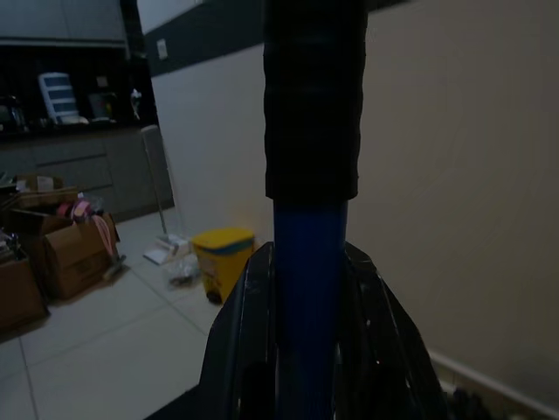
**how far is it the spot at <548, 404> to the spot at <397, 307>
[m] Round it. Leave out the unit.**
0.91

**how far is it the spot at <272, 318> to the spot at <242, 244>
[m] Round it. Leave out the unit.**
1.17

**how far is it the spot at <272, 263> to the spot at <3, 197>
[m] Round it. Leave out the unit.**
1.72

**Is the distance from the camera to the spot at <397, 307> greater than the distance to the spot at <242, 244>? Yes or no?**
No

